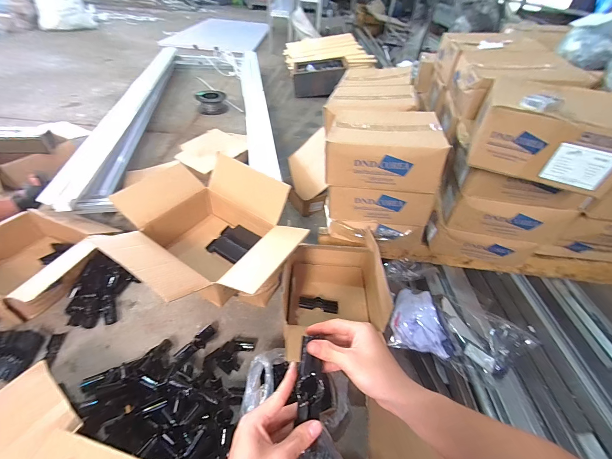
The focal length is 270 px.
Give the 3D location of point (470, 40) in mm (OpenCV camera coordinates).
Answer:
(602, -693, 1003)

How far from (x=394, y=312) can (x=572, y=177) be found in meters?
0.55

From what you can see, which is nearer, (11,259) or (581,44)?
(581,44)

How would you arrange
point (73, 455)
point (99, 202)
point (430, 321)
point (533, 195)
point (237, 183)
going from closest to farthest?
point (73, 455) < point (533, 195) < point (430, 321) < point (237, 183) < point (99, 202)

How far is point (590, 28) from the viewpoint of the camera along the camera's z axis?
2.665 ft

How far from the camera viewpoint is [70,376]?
76.6 cm

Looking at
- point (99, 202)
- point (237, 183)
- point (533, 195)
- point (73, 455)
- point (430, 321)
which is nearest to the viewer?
point (73, 455)

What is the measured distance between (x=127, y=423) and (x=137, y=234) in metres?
0.47

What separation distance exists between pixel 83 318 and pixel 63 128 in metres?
1.11

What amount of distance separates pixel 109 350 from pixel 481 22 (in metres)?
2.47

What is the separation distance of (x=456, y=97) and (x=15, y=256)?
1.69m

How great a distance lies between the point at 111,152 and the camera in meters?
1.28

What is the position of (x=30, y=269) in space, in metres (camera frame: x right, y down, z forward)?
(-0.989, 0.144, 0.983)

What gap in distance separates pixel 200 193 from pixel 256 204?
0.25 m

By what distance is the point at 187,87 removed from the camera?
2.22 meters

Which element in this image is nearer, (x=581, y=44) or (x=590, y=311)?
(x=581, y=44)

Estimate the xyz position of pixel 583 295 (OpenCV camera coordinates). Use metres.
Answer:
(1.016, 0.241, 1.000)

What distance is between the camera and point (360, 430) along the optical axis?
0.72m

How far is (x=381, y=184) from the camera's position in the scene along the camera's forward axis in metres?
0.77

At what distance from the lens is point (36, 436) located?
559 mm

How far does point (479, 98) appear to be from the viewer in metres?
0.82

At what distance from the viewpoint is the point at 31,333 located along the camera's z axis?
2.707 ft

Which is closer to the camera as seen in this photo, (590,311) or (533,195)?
(533,195)
